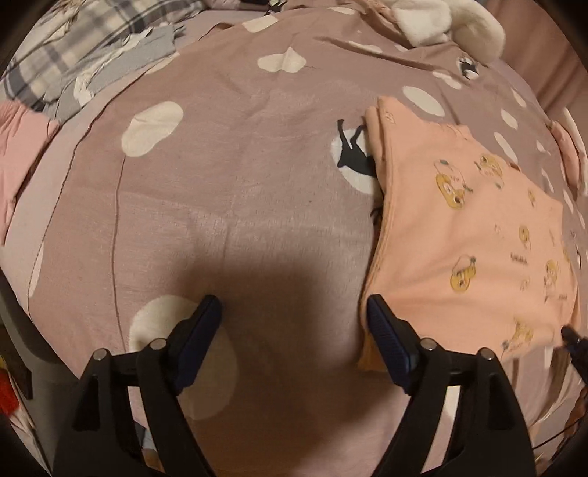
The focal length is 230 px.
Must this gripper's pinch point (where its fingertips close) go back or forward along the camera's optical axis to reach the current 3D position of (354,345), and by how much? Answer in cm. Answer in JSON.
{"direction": "back", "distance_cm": 2.3}

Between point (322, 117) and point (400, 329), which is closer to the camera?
point (400, 329)

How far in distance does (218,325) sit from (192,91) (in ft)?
0.718

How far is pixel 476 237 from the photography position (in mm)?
123

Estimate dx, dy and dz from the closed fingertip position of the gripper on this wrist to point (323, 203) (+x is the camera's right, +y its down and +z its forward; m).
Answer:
(0.018, -0.058, 0.006)

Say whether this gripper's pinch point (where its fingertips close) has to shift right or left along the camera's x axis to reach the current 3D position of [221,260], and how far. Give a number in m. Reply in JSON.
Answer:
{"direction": "left", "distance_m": 0.040}

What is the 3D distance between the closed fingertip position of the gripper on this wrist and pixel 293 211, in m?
0.051

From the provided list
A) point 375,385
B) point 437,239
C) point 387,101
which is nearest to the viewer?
point 375,385

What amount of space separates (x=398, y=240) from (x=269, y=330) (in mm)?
86

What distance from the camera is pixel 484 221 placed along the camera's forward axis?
12.9cm

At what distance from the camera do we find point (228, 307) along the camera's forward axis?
0.109 meters

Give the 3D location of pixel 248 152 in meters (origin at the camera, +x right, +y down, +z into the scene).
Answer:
(-0.032, -0.061, 0.148)

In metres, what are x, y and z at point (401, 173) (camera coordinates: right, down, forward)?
(0.072, -0.045, 0.135)

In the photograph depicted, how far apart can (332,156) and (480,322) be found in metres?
0.159

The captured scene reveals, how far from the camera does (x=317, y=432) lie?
88mm

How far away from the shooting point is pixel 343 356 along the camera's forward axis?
0.345ft

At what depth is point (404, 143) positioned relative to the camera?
0.485ft

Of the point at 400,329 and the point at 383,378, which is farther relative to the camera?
the point at 383,378

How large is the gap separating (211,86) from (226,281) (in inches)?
7.84

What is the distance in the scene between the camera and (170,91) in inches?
6.97

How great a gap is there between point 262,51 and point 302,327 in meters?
0.321

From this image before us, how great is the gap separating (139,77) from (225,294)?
0.329 metres

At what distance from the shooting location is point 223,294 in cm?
11.2

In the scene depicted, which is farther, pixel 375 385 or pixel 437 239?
pixel 437 239

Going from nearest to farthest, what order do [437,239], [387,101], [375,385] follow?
1. [375,385]
2. [437,239]
3. [387,101]

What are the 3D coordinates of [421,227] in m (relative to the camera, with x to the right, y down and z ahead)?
(0.077, -0.007, 0.121)

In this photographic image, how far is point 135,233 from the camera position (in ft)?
0.386
